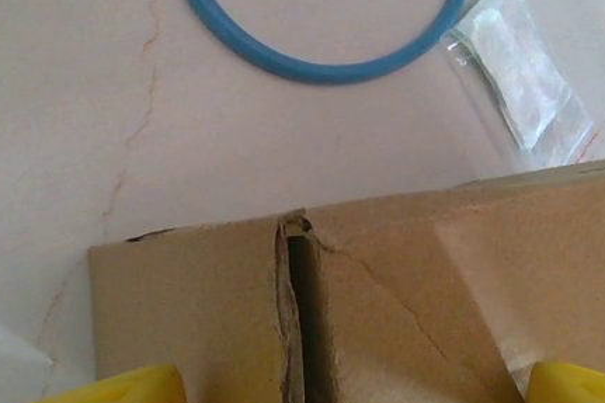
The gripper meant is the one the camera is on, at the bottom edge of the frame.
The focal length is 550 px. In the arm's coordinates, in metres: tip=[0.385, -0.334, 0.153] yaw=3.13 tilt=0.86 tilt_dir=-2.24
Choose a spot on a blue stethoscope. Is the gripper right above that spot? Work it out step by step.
Blue stethoscope: pixel (237, 40)
Going straight down, the gripper lands at: (355, 392)
Gap right in the image: about 0.028 m, ignoring height (the point only appears left of the landing spot because of the viewpoint)
Gap up in the image: about 0.121 m
Image right, in the arm's axes = (cos(yaw), sin(yaw)) = (cos(3.13), sin(3.13)) = (-1.000, 0.012)
Image up, in the arm's axes = (-sin(yaw), cos(yaw)) = (-0.012, -1.000)
Move = gap right * image right + gap up * image up = 0.028 * (-1.000, 0.012) + 0.121 * (-0.012, -1.000) = (-0.029, -0.121) m
Goal = tip + move = (0.385, -0.334) + (-0.029, -0.121) = (0.356, -0.455) m
Length of the move = sqrt((-0.029)^2 + (-0.121)^2) = 0.124 m
Lined up (within 0.02 m)? 0.124 >= 0.02, so no
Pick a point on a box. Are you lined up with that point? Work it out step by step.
Box: pixel (355, 343)
Going straight down, the gripper lands at: (355, 392)
Gap right in the image: about -0.005 m
Gap up in the image: about 0.009 m
Image right, in the arm's axes = (cos(yaw), sin(yaw)) = (cos(3.13), sin(3.13)) = (-1.000, 0.012)
Image up, in the arm's axes = (-sin(yaw), cos(yaw)) = (-0.012, -1.000)
Move = gap right * image right + gap up * image up = -0.005 * (-1.000, 0.012) + 0.009 * (-0.012, -1.000) = (0.005, -0.009) m
Goal = tip + move = (0.385, -0.334) + (0.005, -0.009) = (0.390, -0.343) m
Length of the move = sqrt(0.005^2 + (-0.009)^2) = 0.010 m
Lined up (within 0.02 m)? 0.010 < 0.02, so yes
